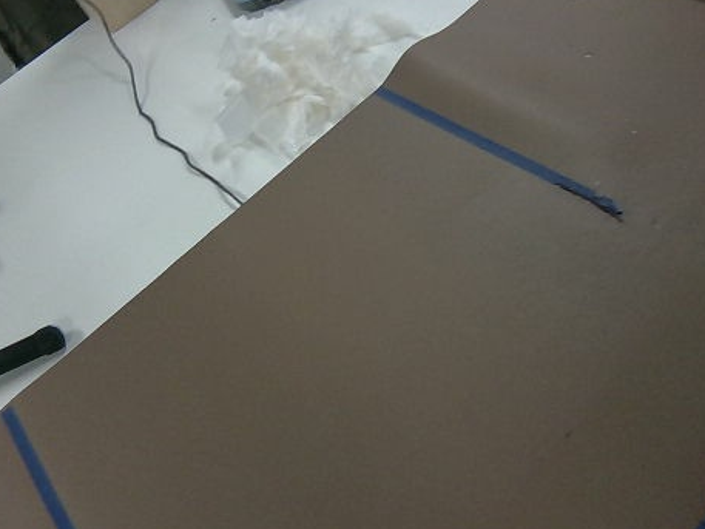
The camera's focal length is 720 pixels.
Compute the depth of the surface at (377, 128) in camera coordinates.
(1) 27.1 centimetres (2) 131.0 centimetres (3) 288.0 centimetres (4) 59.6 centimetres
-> 4
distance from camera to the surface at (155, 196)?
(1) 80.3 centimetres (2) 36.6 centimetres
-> 1
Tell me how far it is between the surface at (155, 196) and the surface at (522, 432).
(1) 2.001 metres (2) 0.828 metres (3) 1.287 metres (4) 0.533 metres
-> 4
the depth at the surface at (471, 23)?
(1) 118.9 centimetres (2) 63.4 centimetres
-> 2
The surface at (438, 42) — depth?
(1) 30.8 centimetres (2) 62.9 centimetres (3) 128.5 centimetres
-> 2
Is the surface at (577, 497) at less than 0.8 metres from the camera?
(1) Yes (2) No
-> 1
